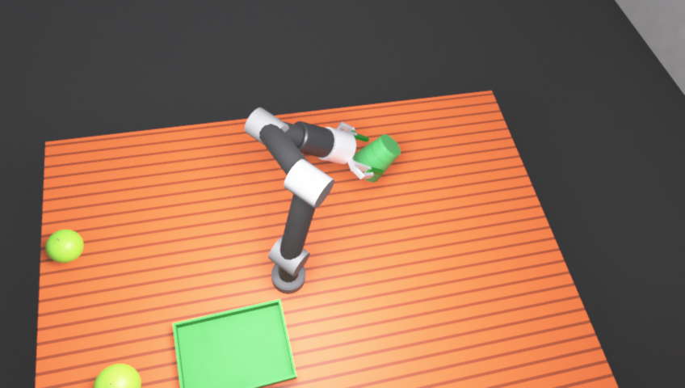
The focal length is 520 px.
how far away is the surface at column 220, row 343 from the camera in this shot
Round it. 104 cm.
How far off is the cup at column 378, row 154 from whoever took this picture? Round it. The depth is 113 cm.
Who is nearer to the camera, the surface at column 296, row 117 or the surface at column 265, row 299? Looks like the surface at column 265, row 299.
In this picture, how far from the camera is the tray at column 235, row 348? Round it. It's roughly 104 cm from the lens.
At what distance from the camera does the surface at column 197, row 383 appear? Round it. Looks like 100 cm.
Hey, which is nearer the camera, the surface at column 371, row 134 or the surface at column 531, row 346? The surface at column 531, row 346.
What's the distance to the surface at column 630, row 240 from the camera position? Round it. The camera is 197 cm from the surface at column 630, row 240.
